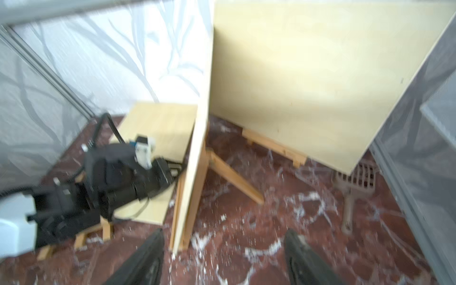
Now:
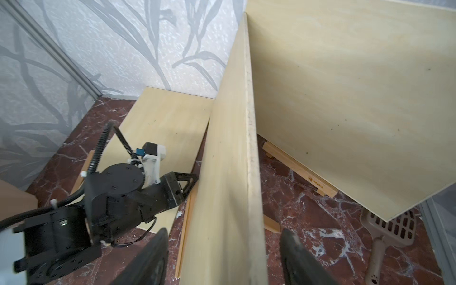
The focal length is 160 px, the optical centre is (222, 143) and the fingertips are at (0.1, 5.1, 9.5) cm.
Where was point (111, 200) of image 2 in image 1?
[109, 166]
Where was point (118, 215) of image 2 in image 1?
[115, 184]
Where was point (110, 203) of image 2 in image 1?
[107, 170]
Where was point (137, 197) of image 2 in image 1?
[131, 165]
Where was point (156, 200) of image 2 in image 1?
[148, 179]
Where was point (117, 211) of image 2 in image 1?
[114, 180]
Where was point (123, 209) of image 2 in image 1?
[119, 178]
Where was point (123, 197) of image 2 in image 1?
[119, 164]
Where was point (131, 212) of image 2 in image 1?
[126, 183]
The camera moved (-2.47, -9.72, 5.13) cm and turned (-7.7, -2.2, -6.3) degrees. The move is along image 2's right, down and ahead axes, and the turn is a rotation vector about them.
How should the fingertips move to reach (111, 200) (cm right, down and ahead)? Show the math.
In image 1: (109, 166)
Lens distortion: small
Corrected for the turn = (109, 166) rotated by (7.7, 2.2, 6.3) degrees = (118, 132)
Disparity in y = 132 - 200 = -68 px
Pixels from centre = 132 - 143 = -11 px
Depth = (focal length * move down - pixels from centre * move ahead) / disparity = (160 * (-9.72) - (-11) * 5.13) / (-68) = (-1555.2 - (-56.43)) / (-68) = -1498.77 / (-68) = 22.0 cm
Right of the camera ≈ -15.3 cm
Down from the camera ≈ 7.3 cm
Offset = (right, down, depth) - fingertips = (-15.3, 7.3, 22.0) - (0.1, 5.1, 9.5) = (-15.4, 2.2, 12.5) cm
If I closed now, would that point be between the fingertips? no
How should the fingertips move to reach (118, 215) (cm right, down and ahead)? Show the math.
In image 1: (115, 184)
Lens distortion: small
Corrected for the turn = (115, 184) rotated by (7.7, 2.2, 6.3) degrees = (123, 150)
Disparity in y = 150 - 215 = -65 px
Pixels from centre = 150 - 143 = 7 px
Depth = (focal length * move down - pixels from centre * move ahead) / disparity = (160 * (-9.72) - 7 * 5.13) / (-65) = (-1555.2 - 35.91) / (-65) = -1591.11 / (-65) = 24.5 cm
Right of the camera ≈ -15.9 cm
Down from the camera ≈ 10.3 cm
Offset = (right, down, depth) - fingertips = (-15.9, 10.3, 24.5) - (0.1, 5.1, 9.5) = (-16.0, 5.2, 15.0) cm
If I closed now, would that point be between the fingertips? no
